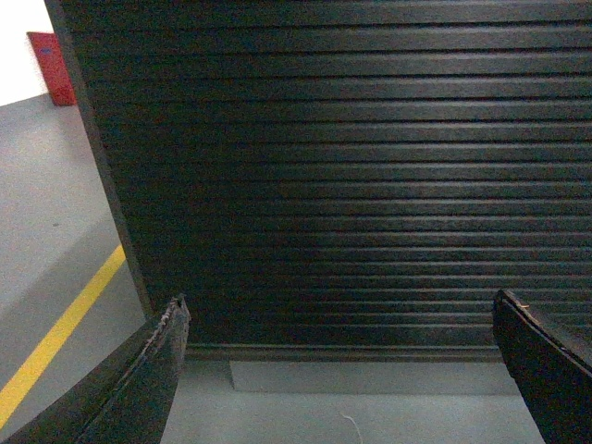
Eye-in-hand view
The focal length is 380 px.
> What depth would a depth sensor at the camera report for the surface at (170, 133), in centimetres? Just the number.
40.0
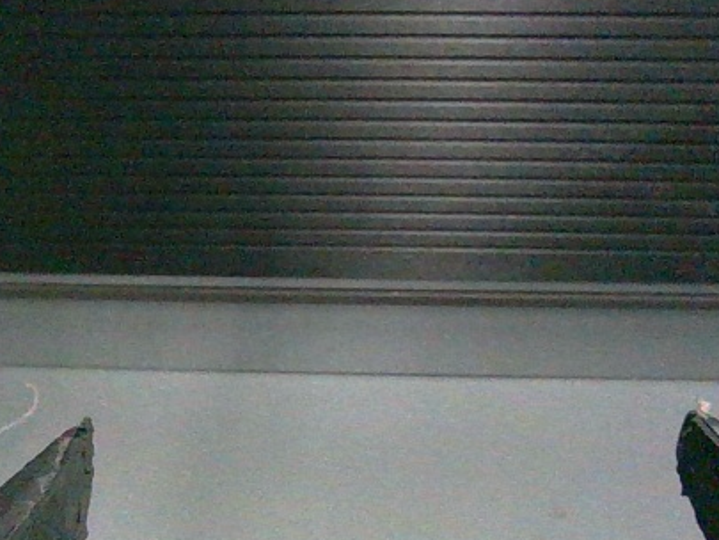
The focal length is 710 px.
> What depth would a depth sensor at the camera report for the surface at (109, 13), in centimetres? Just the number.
73.4
